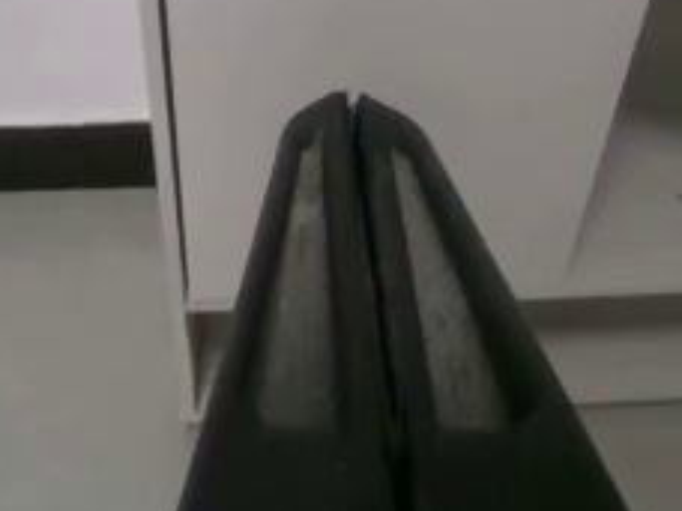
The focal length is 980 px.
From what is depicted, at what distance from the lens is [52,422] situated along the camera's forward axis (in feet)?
2.286

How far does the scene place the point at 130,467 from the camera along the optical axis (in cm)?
68.0

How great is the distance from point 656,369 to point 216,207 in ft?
1.288

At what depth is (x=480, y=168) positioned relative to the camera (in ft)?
1.791

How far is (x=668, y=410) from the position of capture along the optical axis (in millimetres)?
753

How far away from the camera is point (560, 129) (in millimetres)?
531

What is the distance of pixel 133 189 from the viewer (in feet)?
2.715

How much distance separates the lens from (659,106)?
0.732 metres

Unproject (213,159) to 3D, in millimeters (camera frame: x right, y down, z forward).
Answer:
(-70, -52, 516)

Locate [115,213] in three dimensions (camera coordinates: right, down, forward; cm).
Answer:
(-19.4, -3.7, 81.1)

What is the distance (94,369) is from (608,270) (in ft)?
1.226

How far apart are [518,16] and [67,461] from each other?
43.3cm

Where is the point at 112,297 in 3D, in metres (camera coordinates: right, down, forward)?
(-0.184, 0.032, 0.763)

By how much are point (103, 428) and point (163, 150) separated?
0.277 meters

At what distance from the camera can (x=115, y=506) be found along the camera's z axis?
2.175 feet

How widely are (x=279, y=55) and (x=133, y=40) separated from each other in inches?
12.44

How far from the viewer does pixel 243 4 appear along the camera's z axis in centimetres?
44.6
